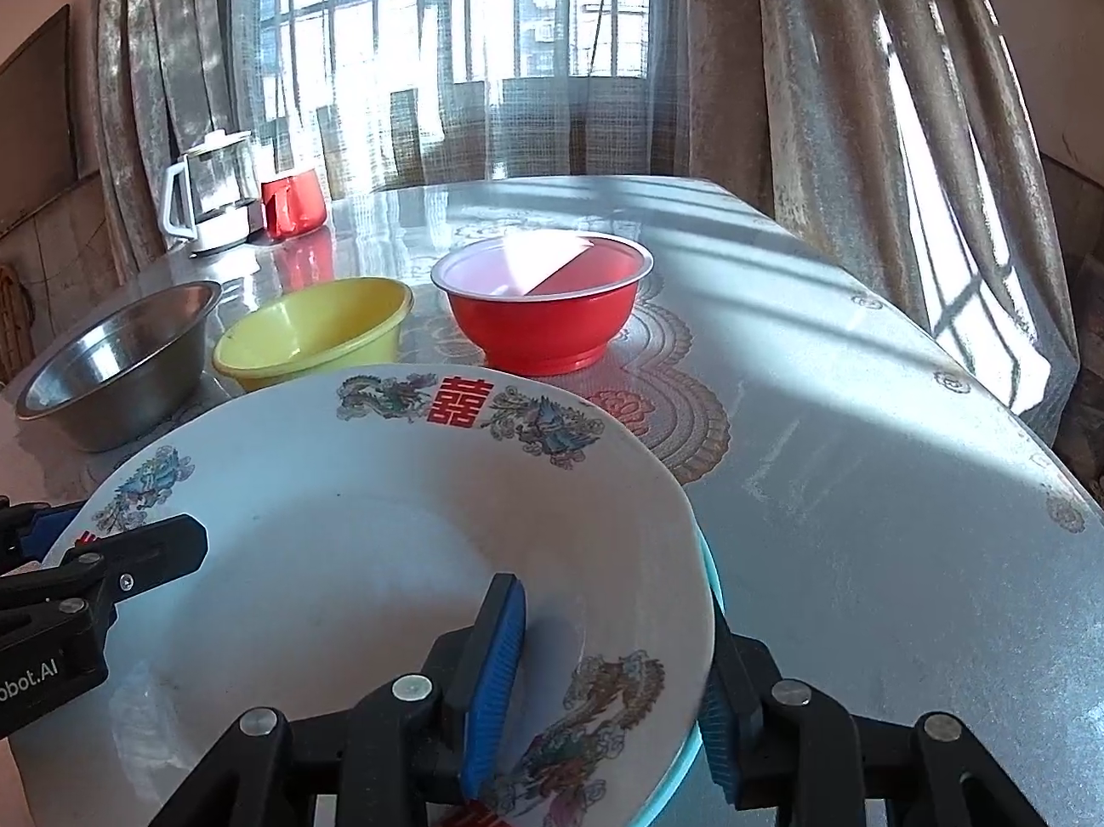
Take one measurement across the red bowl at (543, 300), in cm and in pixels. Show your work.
Physical size ≈ 8.9 cm
Edge pixels: (450, 303), (633, 303)
Apparent size = 633 - 450 = 183 px
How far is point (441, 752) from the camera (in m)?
0.065
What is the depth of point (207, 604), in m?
0.129
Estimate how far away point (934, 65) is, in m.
0.642
